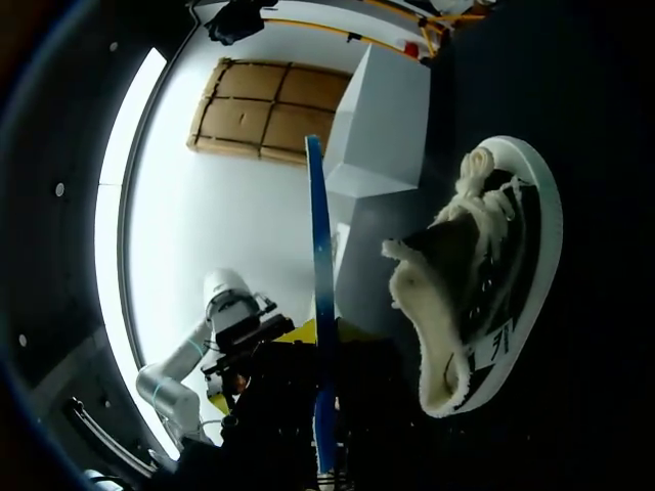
Of point (199, 81) and point (321, 277), which has the smaller depth?
Point (321, 277)
From the camera, how far is point (276, 209) in cm?
Roughly 146.7 cm
In this picture, how far from the camera is point (482, 399) in cm?
Roughly 12.0 cm
depth check: point (456, 123) vs point (306, 312), which is farther
Point (306, 312)
How far does point (321, 277) sit from point (456, 123) in cm?
Roughly 31.8 cm
Point (306, 312) and point (482, 399): distance in cm?
Roughly 161.4 cm
